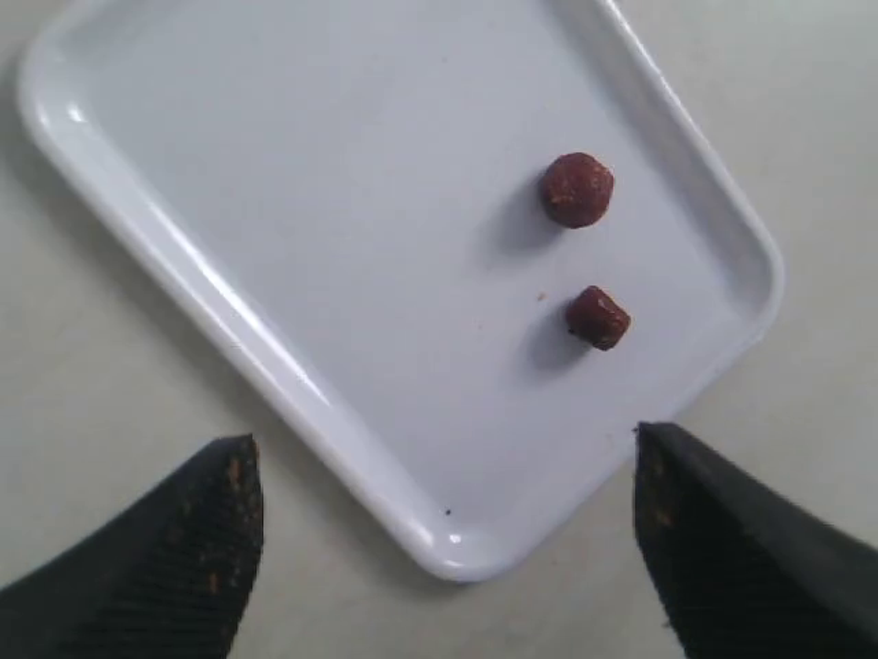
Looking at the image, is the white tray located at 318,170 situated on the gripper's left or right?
left
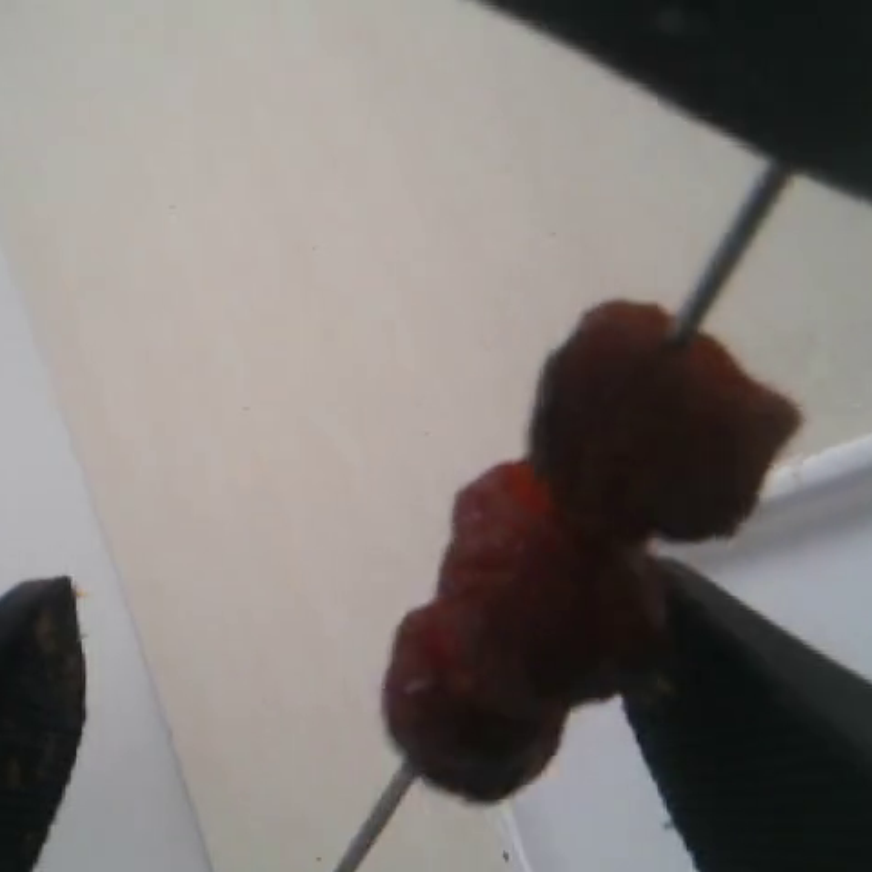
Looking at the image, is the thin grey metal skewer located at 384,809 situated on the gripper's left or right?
right
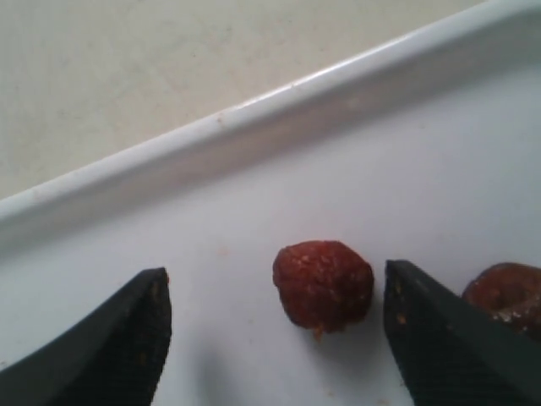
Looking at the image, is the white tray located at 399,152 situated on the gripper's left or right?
right
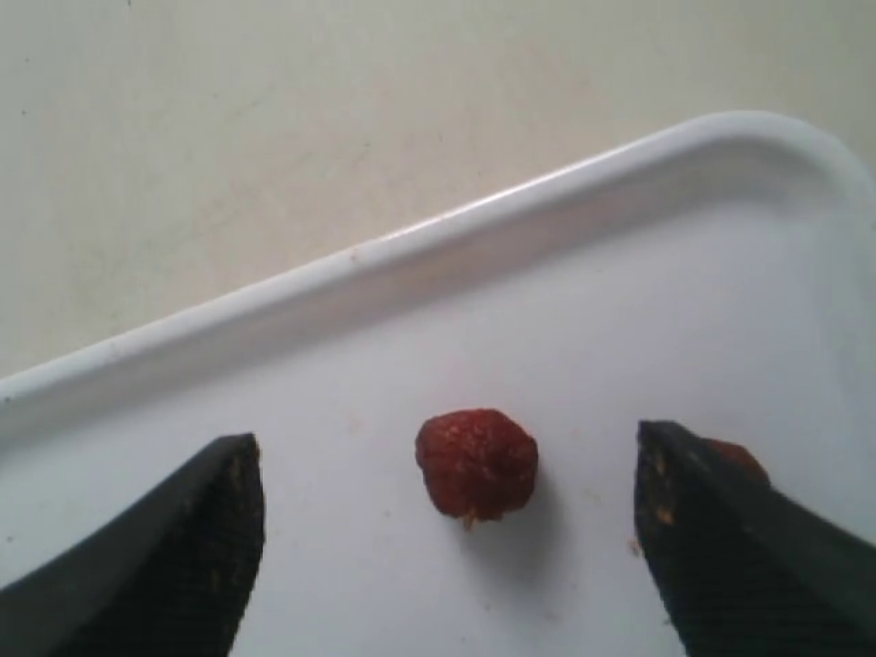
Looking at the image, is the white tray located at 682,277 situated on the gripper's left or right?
right
